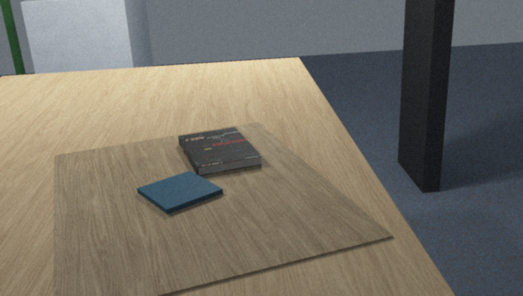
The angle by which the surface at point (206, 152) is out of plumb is 90 deg.
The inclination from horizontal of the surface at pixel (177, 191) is 0 deg.
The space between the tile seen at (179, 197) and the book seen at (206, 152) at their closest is 6 mm.
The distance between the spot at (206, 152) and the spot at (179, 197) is 162 mm.
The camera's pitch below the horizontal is 21 deg.
